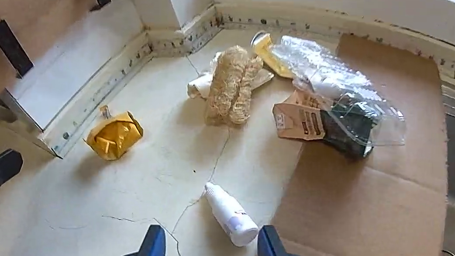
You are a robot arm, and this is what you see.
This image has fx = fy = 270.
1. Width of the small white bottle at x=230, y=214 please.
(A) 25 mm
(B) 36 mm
(A) 25 mm
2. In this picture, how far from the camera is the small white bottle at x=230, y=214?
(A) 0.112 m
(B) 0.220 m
(B) 0.220 m
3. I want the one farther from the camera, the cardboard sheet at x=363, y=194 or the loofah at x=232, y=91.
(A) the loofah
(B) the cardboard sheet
(A) the loofah
